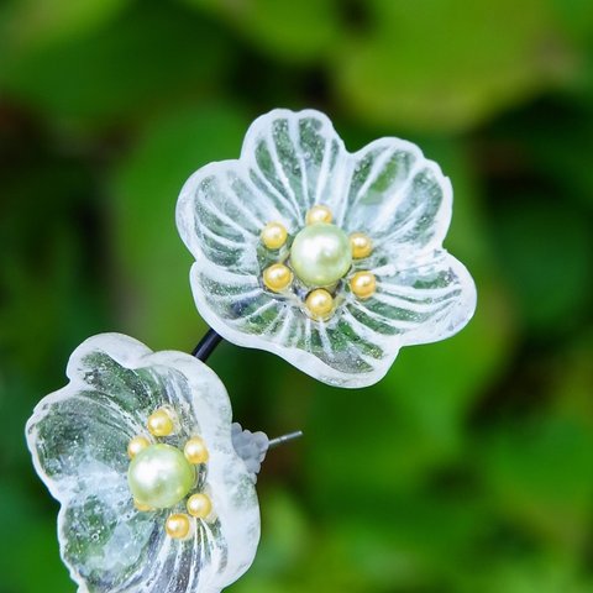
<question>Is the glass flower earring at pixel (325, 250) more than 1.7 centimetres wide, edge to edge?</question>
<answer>Yes</answer>
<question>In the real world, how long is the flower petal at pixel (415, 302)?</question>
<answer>Around 1.2 centimetres</answer>
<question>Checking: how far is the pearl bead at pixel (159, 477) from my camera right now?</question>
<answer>Around 14.9 centimetres</answer>
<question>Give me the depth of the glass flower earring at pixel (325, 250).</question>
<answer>Around 15.8 centimetres</answer>
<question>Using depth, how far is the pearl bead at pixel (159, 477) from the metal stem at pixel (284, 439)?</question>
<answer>Around 1.2 centimetres</answer>
